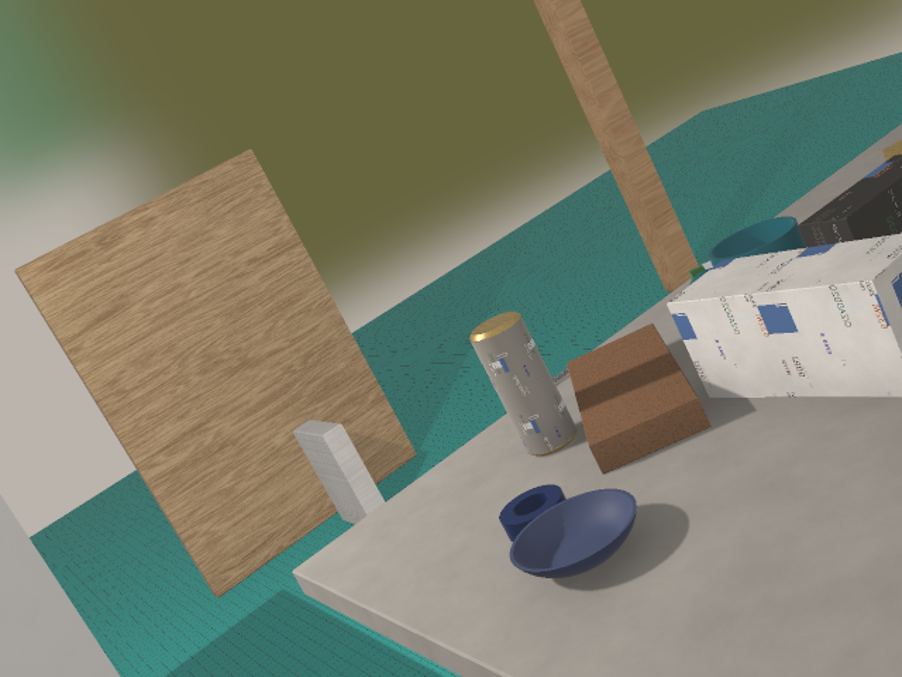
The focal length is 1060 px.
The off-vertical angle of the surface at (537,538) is 41 degrees.
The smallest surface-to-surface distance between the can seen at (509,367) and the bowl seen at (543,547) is 15.8 cm.
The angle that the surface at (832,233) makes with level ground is 90 degrees.
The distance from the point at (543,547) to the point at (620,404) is 18.7 cm.
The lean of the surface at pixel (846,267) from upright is 90 degrees.
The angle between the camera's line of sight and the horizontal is 13 degrees.
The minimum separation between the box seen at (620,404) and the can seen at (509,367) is 1.1 cm.
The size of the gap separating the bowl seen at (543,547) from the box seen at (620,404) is 7.2 cm.
